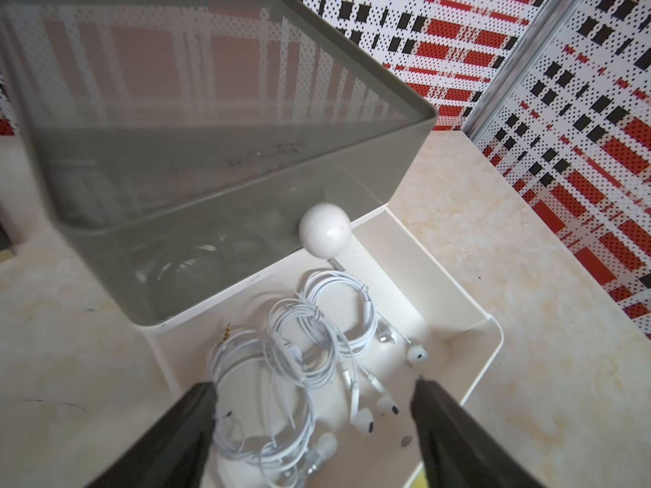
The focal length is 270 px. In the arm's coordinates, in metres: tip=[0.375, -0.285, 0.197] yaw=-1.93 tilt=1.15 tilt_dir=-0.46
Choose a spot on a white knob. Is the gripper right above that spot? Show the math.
White knob: pixel (324, 226)
Where the gripper would land: (275, 431)
Gap right in the picture: about 0.005 m
Gap up in the picture: about 0.071 m
Picture right, in the arm's axes = (cos(yaw), sin(yaw)) = (cos(-1.93), sin(-1.93)) = (-0.352, -0.936)
Picture up, in the arm's axes = (-sin(yaw), cos(yaw)) = (0.936, -0.352)
Move = gap right * picture right + gap up * picture up = 0.005 * (-0.352, -0.936) + 0.071 * (0.936, -0.352) = (0.065, -0.030) m
Goal = tip + move = (0.375, -0.285) + (0.065, -0.030) = (0.440, -0.315) m
Length of the move = sqrt(0.065^2 + (-0.030)^2) = 0.072 m
Lined up (within 0.02 m)? 0.072 >= 0.02, so no
